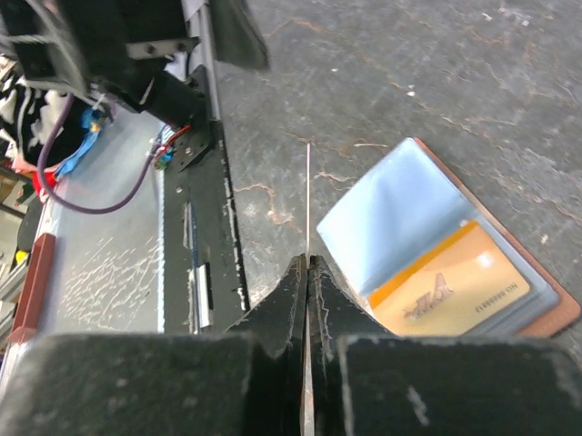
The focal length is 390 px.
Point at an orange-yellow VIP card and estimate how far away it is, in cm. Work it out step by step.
Position in the image: (463, 282)
Edge pixels: (420, 258), (472, 327)
Apparent size = sqrt((472 - 420)^2 + (327 - 258)^2) = 86 px
True size ≈ 5.0 cm
Depth = focal length * true size / apparent size = 390 * 5.0 / 86 = 22.7 cm
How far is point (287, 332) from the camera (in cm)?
7.7
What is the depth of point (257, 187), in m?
0.408
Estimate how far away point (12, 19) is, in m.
0.202
